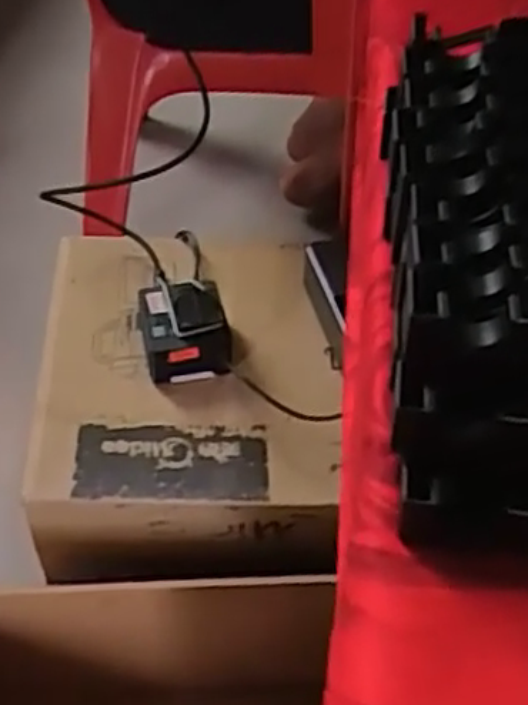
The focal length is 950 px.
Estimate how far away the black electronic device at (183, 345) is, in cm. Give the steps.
Opposite edges: (186, 280), (186, 381)
Actual span ≈ 8.9 cm
Span in pixels = 381 − 280 = 101 px
Depth = focal length × actual span / span in pixels = 950 × 8.9 / 101 = 83.7 cm
